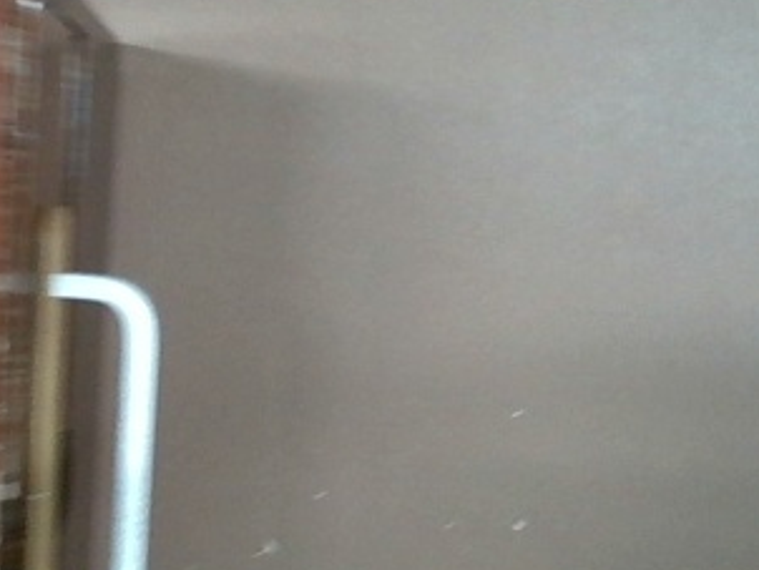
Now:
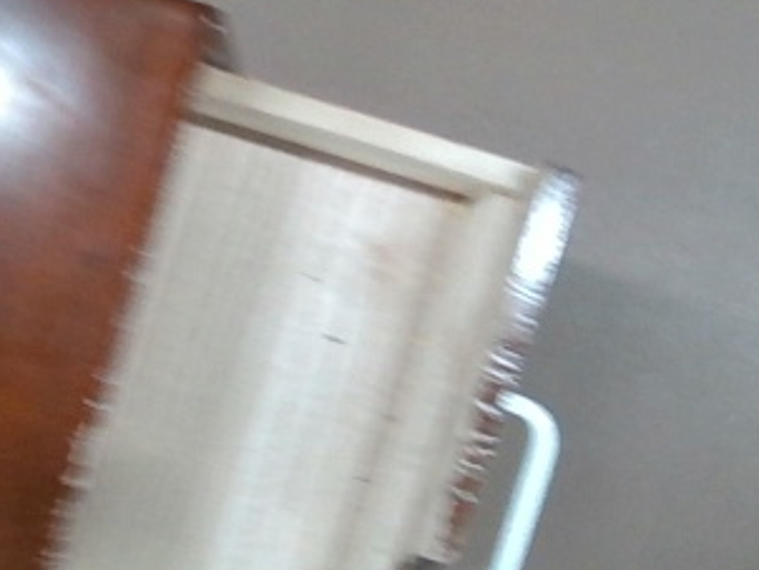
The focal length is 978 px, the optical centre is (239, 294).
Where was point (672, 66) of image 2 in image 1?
out of view
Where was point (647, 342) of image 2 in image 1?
[606, 201]
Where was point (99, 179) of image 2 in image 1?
out of view
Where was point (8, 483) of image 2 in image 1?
out of view
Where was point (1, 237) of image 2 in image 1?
out of view
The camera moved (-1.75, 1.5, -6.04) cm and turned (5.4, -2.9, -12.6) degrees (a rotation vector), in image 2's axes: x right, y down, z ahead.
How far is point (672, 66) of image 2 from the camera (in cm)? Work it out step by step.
Same point in image 1: out of view, so can't triangulate
Depth by eye ≈ 50.6 cm
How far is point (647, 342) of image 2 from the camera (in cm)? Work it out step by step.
Same point in image 1: (606, 201)
Lens distortion: small
Without the rotation = (606, 201) rotated by (-5.4, 2.9, 12.6) degrees = (665, 381)
Shift in y = 381 − 342 = 39 px
Pixels from centre = 381 − 294 = 87 px
Depth = (focal length × move down − pixels from centre × move ahead) / shift = (978 × 1.5 − 87 × (-6.04)) / 39 = (1467 − (-525.48)) / 39 = 1992.48 / 39 = 51.1 cm
